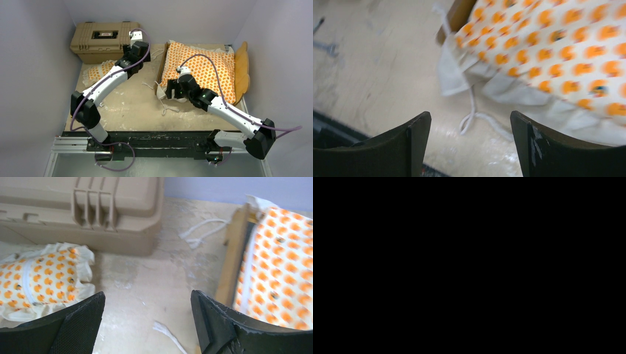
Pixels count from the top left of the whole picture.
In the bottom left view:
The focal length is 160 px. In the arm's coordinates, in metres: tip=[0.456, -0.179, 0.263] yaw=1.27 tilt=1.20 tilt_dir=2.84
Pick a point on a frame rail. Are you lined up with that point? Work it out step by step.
Frame rail: at (230, 250)
Where the gripper would land if lowered vertically: (154, 313)
Offset right in the picture ≈ 0.160 m
Offset up in the picture ≈ 0.119 m
Picture right, in the arm's axes = (cos(yaw), sin(yaw)) = (cos(1.27), sin(1.27)) = (0.296, 0.955)
Picture up, in the arm's axes = (-sin(yaw), cos(yaw)) = (-0.955, 0.296)
Move = offset right * picture right + offset up * picture up = 0.160 * (0.296, 0.955) + 0.119 * (-0.955, 0.296) = (-0.066, 0.188) m
New position = tip + move = (0.456, -0.179) + (-0.066, 0.188) = (0.390, 0.009) m
Distance to move = sqrt((-0.066)^2 + 0.188^2) = 0.199 m
Lined up (within 0.02 m)? 0.199 >= 0.02, so no
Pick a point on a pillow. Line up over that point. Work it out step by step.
Pillow: at (43, 278)
Where the gripper would land if lowered vertically: (154, 313)
Offset right in the picture ≈ -0.235 m
Offset up in the picture ≈ 0.064 m
Picture right, in the arm's axes = (cos(yaw), sin(yaw)) = (cos(1.27), sin(1.27)) = (0.296, 0.955)
Picture up, in the arm's axes = (-sin(yaw), cos(yaw)) = (-0.955, 0.296)
Move = offset right * picture right + offset up * picture up = -0.235 * (0.296, 0.955) + 0.064 * (-0.955, 0.296) = (-0.131, -0.205) m
New position = tip + move = (0.456, -0.179) + (-0.131, -0.205) = (0.325, -0.384) m
Distance to move = sqrt((-0.131)^2 + (-0.205)^2) = 0.243 m
Already lined up (within 0.02 m)? 0.243 >= 0.02, so no
